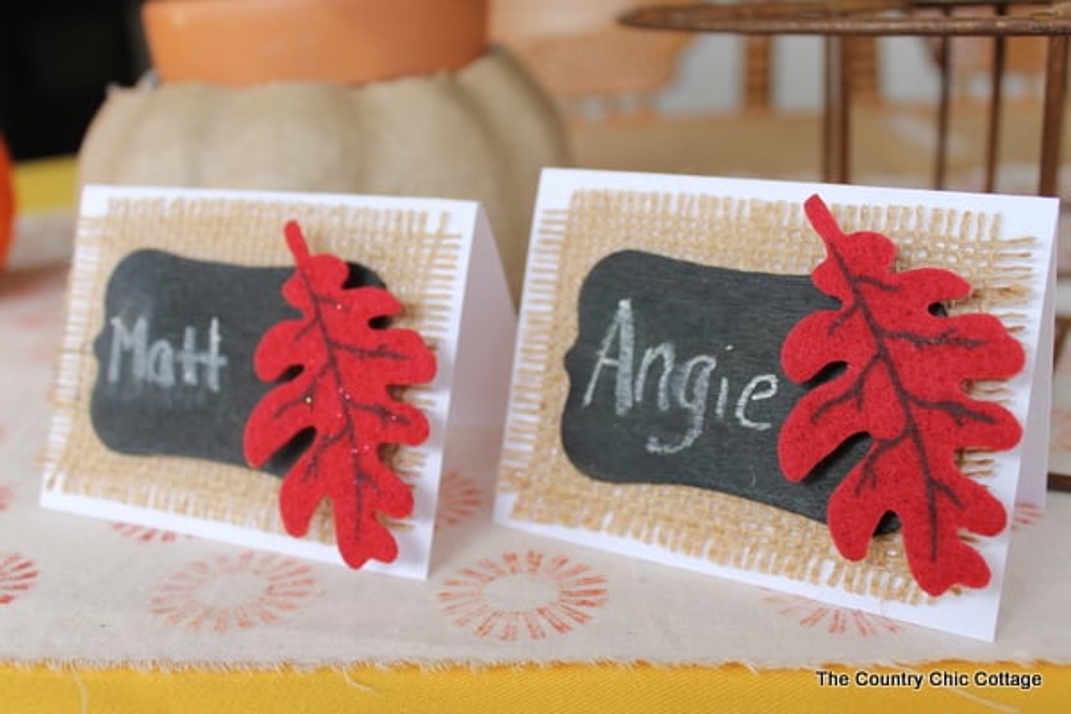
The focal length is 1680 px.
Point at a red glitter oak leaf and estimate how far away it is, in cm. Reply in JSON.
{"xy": [900, 404], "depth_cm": 41.3}
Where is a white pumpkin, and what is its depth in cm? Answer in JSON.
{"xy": [343, 140], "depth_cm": 55.1}
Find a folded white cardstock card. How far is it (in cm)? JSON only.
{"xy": [786, 384], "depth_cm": 43.3}
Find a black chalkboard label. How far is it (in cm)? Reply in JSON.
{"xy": [689, 381], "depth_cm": 44.8}
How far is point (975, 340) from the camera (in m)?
0.407
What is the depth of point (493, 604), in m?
0.430
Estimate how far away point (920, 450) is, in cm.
41.0
